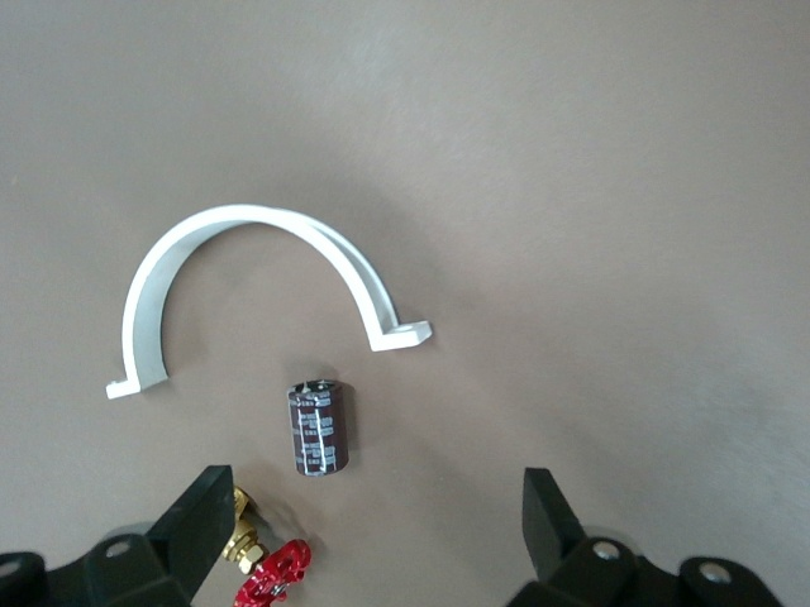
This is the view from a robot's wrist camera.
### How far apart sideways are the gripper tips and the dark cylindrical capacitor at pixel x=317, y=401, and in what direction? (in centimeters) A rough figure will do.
It comes to 4 centimeters to the left.

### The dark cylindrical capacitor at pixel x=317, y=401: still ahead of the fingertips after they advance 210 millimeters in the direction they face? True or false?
false

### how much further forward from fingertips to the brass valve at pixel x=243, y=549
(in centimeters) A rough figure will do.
I'd say 12 centimeters.

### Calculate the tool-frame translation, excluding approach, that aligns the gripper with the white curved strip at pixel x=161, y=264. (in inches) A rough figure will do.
Go 5 inches to the left and 3 inches up.

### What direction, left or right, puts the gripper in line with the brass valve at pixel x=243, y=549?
Going by the photo, left.

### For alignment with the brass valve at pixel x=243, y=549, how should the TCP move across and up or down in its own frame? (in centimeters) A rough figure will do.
The alignment correction needed for the brass valve at pixel x=243, y=549 in the gripper frame is 9 centimeters to the left and 9 centimeters down.

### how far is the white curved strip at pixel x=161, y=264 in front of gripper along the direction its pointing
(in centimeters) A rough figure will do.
That'd be 12 centimeters.

